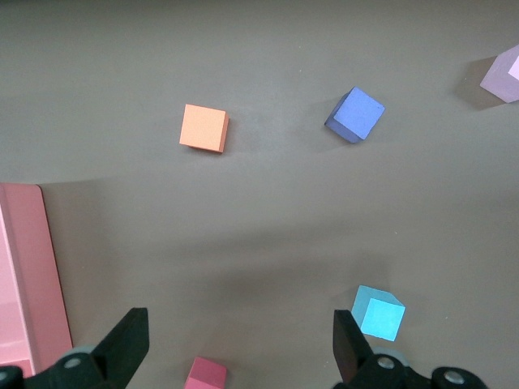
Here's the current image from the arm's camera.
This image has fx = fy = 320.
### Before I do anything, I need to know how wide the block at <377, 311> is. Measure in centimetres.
7.9

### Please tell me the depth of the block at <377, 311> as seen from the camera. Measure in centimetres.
50.2

